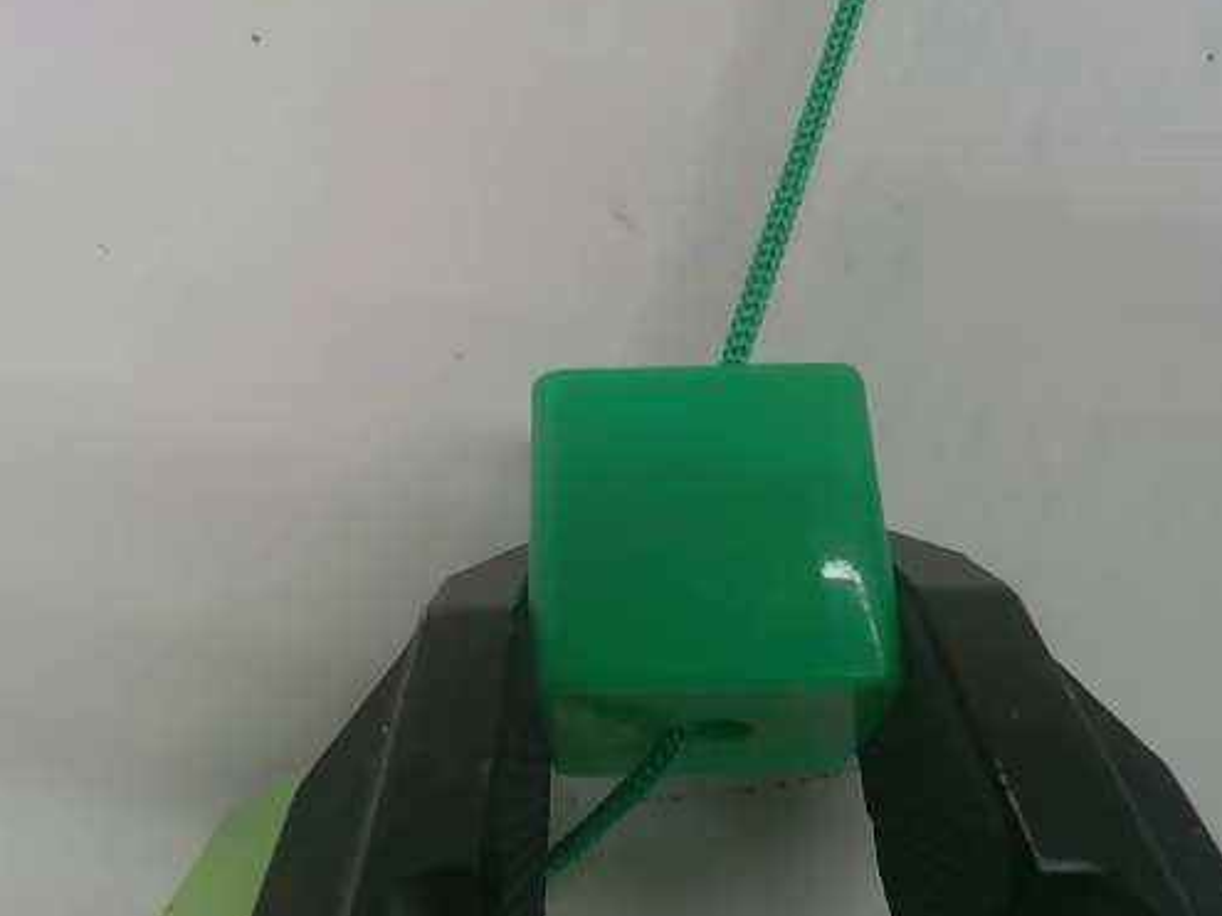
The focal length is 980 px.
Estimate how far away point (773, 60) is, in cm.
11.8
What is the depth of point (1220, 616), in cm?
10.1
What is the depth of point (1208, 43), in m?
0.116
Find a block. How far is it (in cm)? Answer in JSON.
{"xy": [712, 554], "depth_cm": 7.5}
